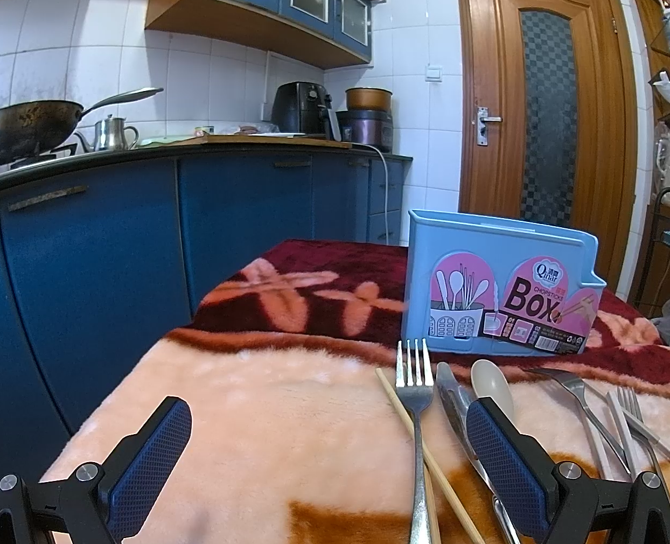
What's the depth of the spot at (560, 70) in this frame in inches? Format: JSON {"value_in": 40.5}
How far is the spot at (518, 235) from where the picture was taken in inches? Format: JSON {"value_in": 8.7}
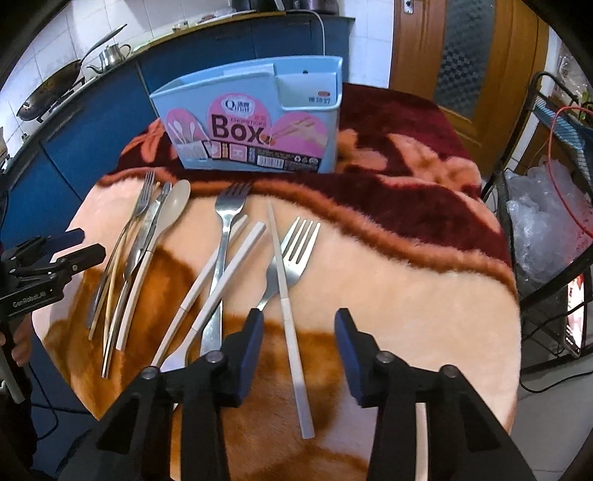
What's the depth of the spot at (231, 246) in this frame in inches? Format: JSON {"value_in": 6.7}
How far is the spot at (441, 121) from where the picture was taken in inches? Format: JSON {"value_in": 10.7}
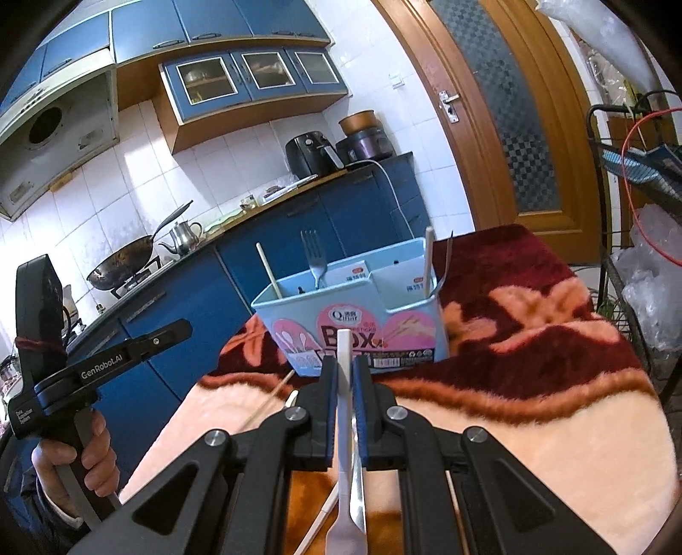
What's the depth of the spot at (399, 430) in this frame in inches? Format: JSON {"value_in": 2.8}
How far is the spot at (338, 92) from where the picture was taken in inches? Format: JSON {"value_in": 49.5}
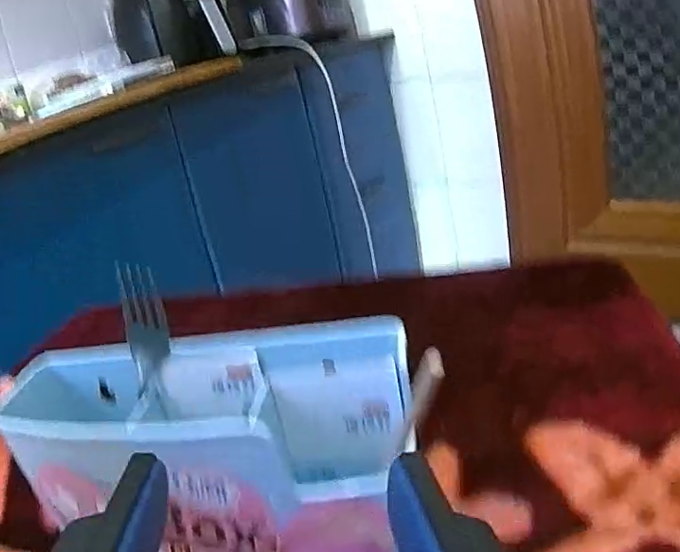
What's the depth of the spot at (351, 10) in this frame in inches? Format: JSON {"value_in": 60.0}
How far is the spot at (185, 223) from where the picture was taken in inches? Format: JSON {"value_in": 40.1}
